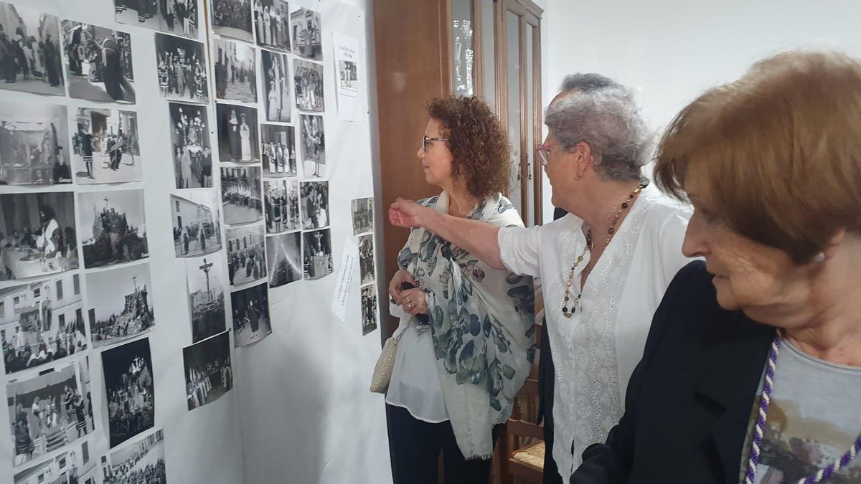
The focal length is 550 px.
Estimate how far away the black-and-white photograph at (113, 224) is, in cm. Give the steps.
Opposite edges: (113, 191), (113, 265)
Physical size ≈ 13.2 cm
Size in the image = 265 − 191 = 74 px
Depth = focal length × physical size ÷ size in the image = 550 × 13.2 ÷ 74 = 98.1 cm
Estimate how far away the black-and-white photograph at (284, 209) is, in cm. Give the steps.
Opposite edges: (281, 179), (281, 232)
Physical size ≈ 13.8 cm
Size in the image = 232 − 179 = 53 px
Depth = focal length × physical size ÷ size in the image = 550 × 13.8 ÷ 53 = 143.2 cm
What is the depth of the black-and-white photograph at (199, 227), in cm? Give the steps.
Opposite edges: (195, 189), (195, 256)
Physical size ≈ 14.2 cm
Size in the image = 256 − 189 = 67 px
Depth = focal length × physical size ÷ size in the image = 550 × 14.2 ÷ 67 = 116.6 cm
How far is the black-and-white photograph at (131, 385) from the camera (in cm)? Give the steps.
Opposite edges: (124, 343), (133, 436)
Physical size ≈ 17.4 cm
Size in the image = √((133 − 124)² + (436 − 343)²) = 93 px
Depth = focal length × physical size ÷ size in the image = 550 × 17.4 ÷ 93 = 102.9 cm
